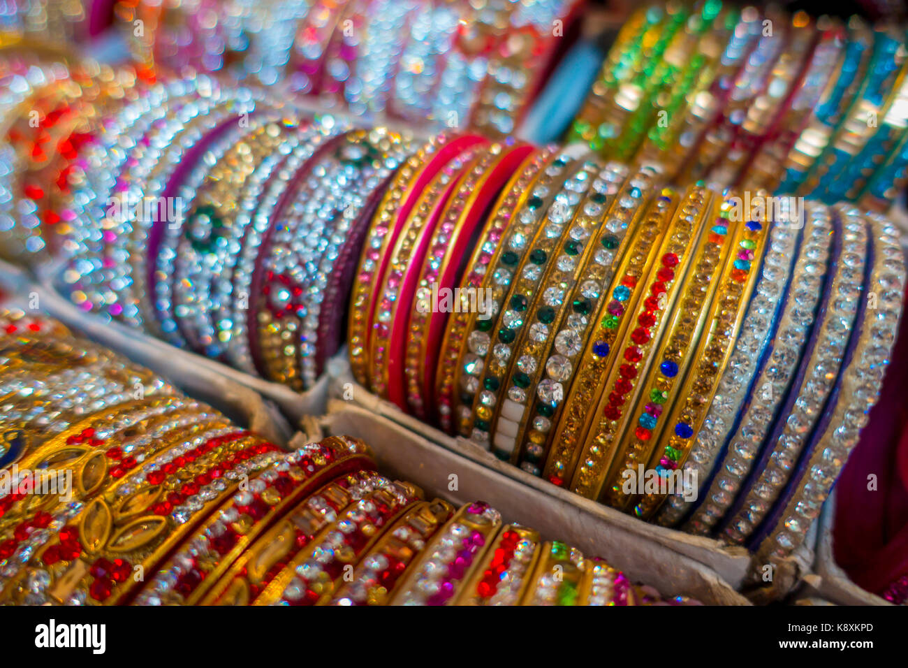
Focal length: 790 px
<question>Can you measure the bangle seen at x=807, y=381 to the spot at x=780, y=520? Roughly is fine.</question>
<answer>0.03 metres</answer>
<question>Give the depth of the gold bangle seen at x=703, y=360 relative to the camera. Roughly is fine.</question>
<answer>0.15 metres</answer>
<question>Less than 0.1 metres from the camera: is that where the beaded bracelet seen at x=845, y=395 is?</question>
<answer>nope</answer>
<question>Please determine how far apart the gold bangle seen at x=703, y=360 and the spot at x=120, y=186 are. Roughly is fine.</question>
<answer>0.14 metres</answer>
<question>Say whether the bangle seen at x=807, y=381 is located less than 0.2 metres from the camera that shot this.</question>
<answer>yep</answer>
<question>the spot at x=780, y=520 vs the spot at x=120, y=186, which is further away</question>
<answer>the spot at x=120, y=186</answer>
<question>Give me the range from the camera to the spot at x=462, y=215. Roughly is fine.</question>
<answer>0.17 metres</answer>
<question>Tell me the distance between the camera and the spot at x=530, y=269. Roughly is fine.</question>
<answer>0.16 metres</answer>
